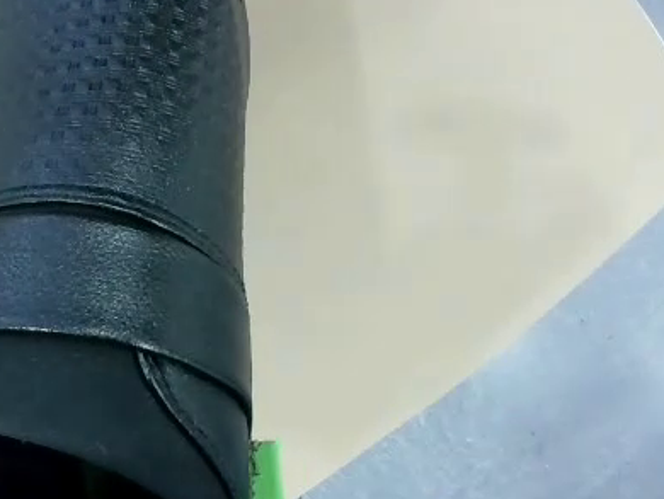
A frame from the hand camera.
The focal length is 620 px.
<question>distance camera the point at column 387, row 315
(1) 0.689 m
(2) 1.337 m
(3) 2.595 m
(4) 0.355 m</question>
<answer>4</answer>
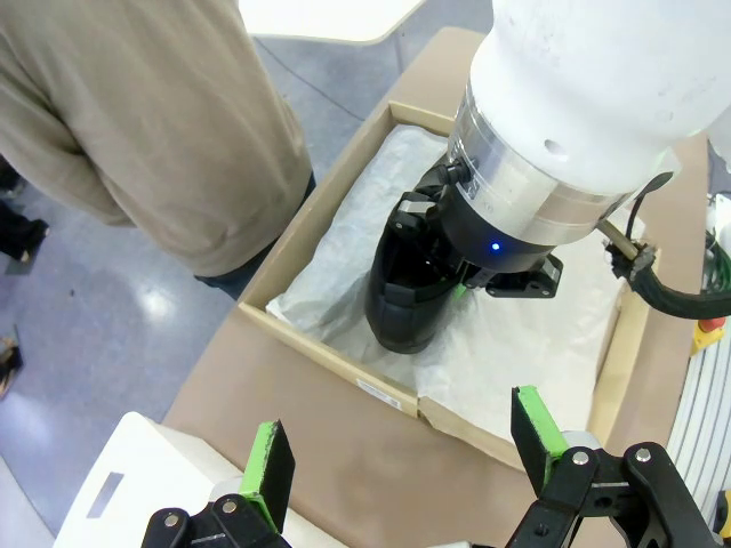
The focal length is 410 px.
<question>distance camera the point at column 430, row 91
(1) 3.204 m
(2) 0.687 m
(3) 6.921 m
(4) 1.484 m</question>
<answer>2</answer>
